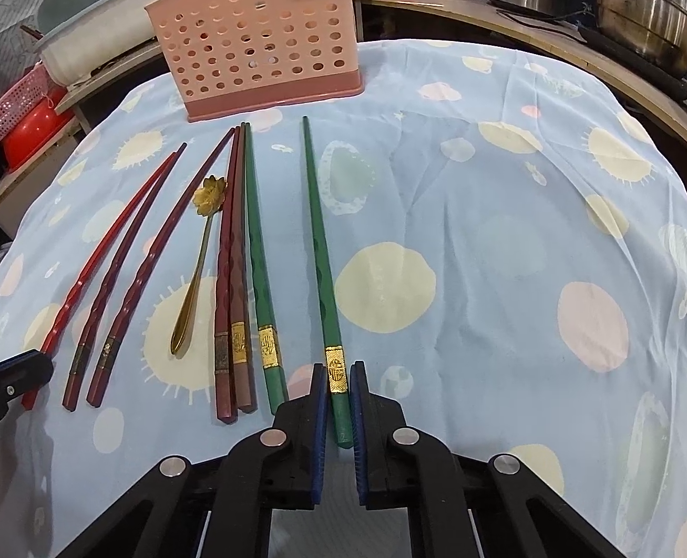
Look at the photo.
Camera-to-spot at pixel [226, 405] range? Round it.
12 cm.
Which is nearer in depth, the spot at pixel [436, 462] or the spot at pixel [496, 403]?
The spot at pixel [436, 462].
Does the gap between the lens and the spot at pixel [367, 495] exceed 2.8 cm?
Yes.
